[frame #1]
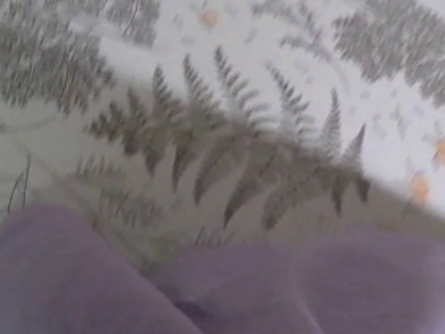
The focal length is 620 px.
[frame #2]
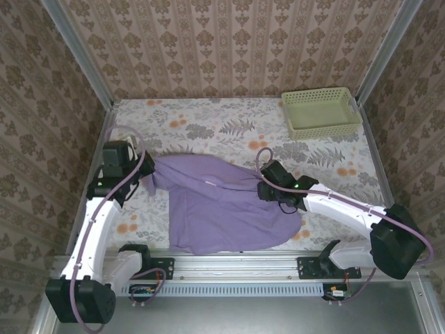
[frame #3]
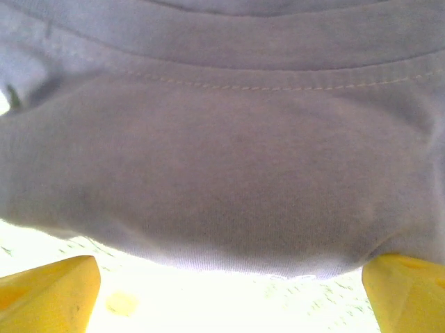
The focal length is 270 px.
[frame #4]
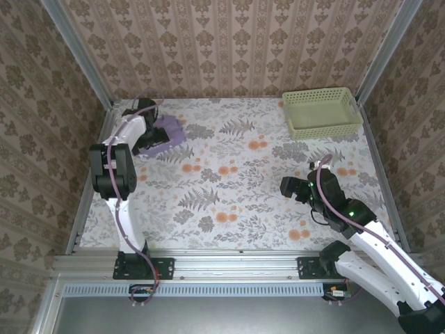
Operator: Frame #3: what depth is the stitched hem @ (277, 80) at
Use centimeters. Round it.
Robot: 12
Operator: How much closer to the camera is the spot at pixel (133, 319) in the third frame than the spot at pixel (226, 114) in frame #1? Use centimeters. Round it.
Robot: 18
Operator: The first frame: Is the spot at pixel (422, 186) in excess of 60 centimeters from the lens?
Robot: No
